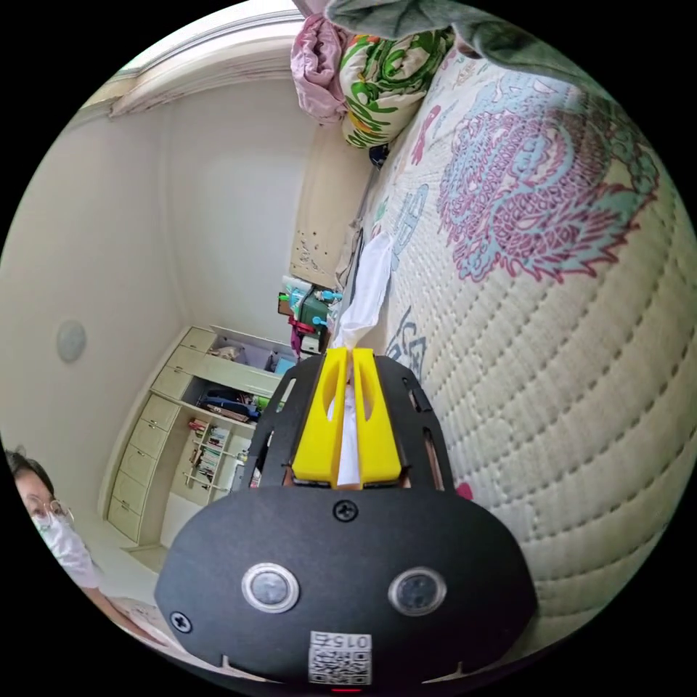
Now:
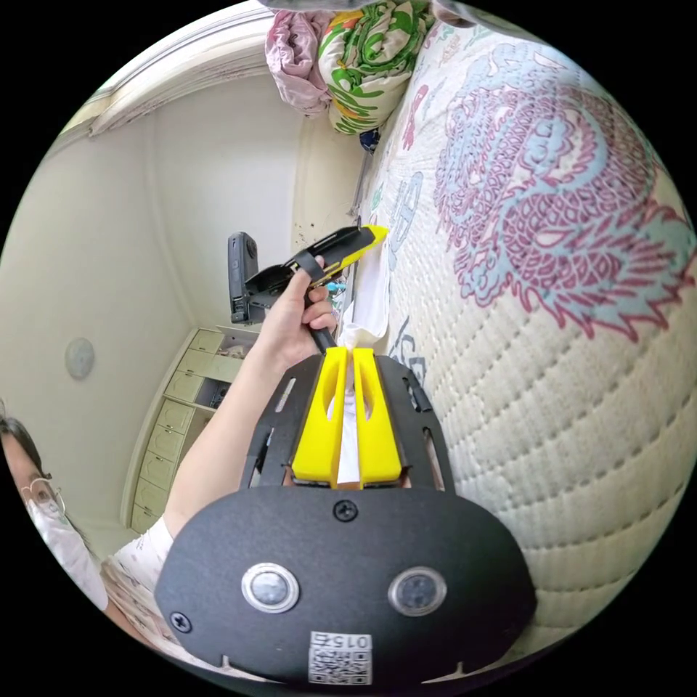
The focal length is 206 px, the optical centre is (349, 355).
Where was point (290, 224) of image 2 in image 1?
[293, 231]
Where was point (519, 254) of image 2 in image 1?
[505, 238]
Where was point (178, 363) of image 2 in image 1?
[167, 359]
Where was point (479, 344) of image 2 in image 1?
[476, 311]
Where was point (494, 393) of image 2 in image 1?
[490, 345]
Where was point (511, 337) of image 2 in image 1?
[501, 298]
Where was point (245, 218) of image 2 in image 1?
[250, 221]
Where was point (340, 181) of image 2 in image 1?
[345, 193]
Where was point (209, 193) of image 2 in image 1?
[217, 192]
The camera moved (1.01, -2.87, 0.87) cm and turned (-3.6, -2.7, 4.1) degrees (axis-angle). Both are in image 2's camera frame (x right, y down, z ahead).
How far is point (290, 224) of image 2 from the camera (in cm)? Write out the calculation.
Match in image 1: (293, 231)
Lens distortion: too large to triangulate
Depth by eye ≈ 154.8 cm
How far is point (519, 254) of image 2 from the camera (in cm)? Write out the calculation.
Match in image 1: (505, 238)
Lens distortion: too large to triangulate
Depth by eye ≈ 5.9 cm
